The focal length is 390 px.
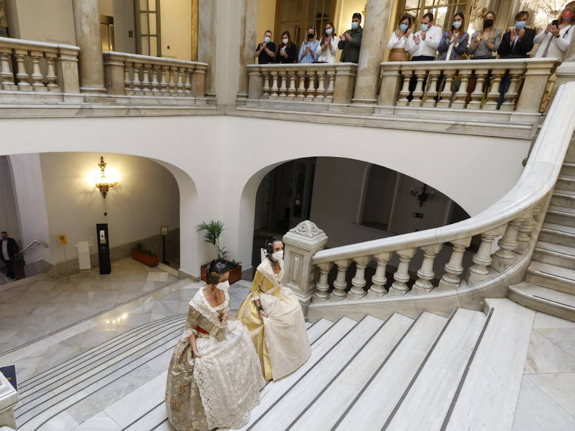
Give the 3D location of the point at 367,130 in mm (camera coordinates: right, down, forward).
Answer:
(1287, -1420, 6942)

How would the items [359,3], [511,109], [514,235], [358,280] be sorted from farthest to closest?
[359,3] → [511,109] → [358,280] → [514,235]

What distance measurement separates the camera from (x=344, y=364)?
12.7ft

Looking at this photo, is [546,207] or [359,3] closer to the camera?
[546,207]

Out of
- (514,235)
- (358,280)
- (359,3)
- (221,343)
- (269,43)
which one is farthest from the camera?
(359,3)

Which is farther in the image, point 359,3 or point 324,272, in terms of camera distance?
point 359,3

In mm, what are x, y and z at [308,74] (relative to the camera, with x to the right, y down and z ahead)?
(338, -2644, 7662)

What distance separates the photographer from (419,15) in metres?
11.0

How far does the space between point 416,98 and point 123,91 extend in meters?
4.94

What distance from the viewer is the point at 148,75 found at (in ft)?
24.4

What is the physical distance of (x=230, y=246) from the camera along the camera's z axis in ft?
30.8

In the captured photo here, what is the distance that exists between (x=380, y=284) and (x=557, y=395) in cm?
218

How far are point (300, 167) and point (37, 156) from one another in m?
8.54

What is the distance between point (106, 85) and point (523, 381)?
710 centimetres

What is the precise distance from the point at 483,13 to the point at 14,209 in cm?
1288

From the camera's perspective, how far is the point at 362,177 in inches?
482

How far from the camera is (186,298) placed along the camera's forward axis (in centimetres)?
864

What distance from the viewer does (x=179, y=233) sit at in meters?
12.7

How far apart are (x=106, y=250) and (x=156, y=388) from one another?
224 inches

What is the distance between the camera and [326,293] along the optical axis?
5.34m

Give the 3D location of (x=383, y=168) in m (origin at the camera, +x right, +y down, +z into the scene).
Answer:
(2.75, -1.37, 12.29)

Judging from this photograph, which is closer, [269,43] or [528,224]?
[528,224]

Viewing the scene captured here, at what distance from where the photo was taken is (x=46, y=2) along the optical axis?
315 inches
